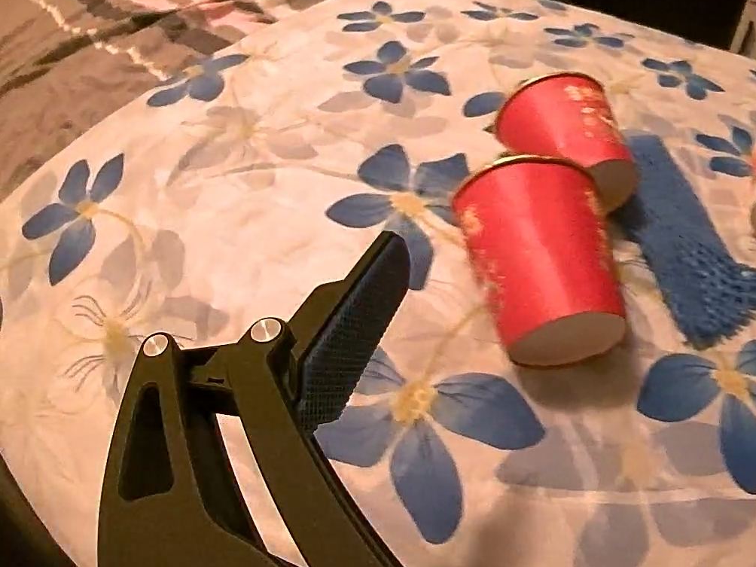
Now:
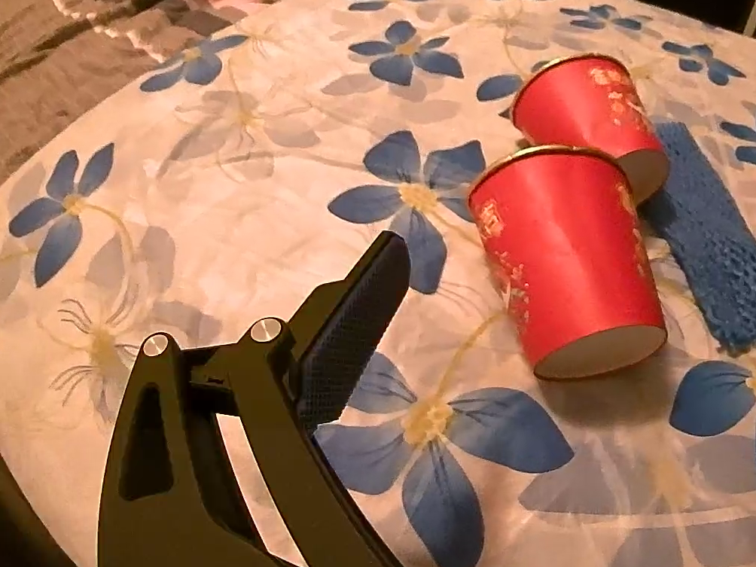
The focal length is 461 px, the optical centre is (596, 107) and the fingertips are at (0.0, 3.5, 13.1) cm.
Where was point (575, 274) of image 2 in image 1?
[545, 271]
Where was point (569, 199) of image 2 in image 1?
[540, 203]
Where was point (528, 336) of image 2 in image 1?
[502, 324]
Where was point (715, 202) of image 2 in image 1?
[685, 208]
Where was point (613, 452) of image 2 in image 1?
[582, 433]
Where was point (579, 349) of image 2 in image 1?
[549, 338]
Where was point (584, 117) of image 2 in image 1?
[559, 130]
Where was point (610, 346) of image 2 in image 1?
[578, 336]
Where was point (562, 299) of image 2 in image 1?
[533, 293]
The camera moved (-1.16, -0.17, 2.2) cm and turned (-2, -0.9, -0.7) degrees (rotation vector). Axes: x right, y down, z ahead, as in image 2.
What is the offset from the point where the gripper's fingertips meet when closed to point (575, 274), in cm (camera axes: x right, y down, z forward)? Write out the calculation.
Same point in image 1: (545, 271)
Lens distortion: too large to triangulate
Estimated depth ≈ 15.2 cm
Right of the camera ≈ -0.7 cm
Down from the camera ≈ 5.8 cm
From the fingertips = (right, down, depth) - fingertips = (-0.7, 5.8, 15.2) - (0.0, 3.5, 13.1) = (-0.7, 2.3, 2.1) cm
Between the fingers? no
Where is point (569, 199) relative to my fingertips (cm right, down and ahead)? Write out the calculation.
Same point in image 1: (540, 203)
Lens distortion: too large to triangulate
Estimated depth ≈ 17.7 cm
Right of the camera = (x - centre x) × depth / focal length = (569 - 596) × 17.7 / 461 = -1.0 cm
Down from the camera = (y - centre y) × depth / focal length = (199 - 107) × 17.7 / 461 = 3.5 cm
From the fingertips = (right, down, depth) - fingertips = (-1.0, 3.5, 17.7) - (0.0, 3.5, 13.1) = (-1.0, 0.0, 4.6) cm
Between the fingers? no
